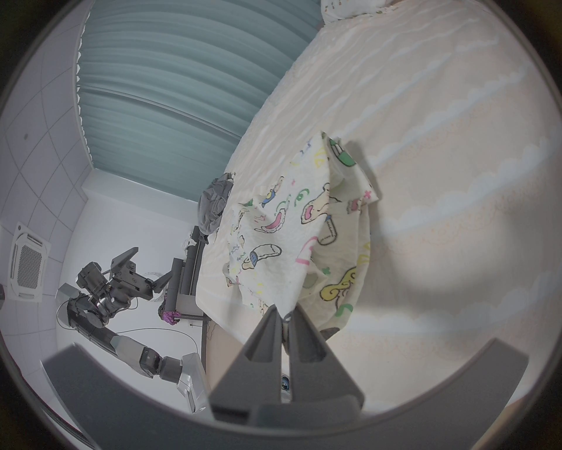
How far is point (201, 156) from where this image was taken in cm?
173.1

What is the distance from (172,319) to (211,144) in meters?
2.522

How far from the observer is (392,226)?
0.342 feet

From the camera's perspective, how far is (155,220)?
2159 mm

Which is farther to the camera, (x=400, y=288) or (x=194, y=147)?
(x=194, y=147)

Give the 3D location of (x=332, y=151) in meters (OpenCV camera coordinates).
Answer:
(0.051, -0.072, 0.133)

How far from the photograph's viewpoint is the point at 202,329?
219.0 centimetres

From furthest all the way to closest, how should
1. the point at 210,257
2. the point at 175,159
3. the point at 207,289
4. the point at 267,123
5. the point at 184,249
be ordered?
the point at 184,249 → the point at 175,159 → the point at 210,257 → the point at 207,289 → the point at 267,123

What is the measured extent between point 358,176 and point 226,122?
175.7 cm

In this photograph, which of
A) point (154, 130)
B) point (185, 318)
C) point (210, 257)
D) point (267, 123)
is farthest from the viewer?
point (185, 318)

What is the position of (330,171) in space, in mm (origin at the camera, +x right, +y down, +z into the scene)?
(44, -47, 123)

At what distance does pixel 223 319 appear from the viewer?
392 millimetres

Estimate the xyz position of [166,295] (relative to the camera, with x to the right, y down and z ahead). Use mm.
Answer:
(-1814, 1116, 1929)

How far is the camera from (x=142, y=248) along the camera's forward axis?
2.001 meters

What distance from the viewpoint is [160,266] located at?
2.143 m

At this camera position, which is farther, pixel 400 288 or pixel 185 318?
pixel 185 318

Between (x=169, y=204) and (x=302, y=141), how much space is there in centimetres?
285.8

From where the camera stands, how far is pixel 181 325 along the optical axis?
2012 millimetres

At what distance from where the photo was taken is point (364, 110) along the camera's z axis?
0.155 m

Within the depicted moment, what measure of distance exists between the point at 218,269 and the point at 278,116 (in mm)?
625

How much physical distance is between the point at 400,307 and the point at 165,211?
3002 millimetres

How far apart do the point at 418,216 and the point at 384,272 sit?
0.050m

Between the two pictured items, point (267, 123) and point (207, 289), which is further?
point (207, 289)
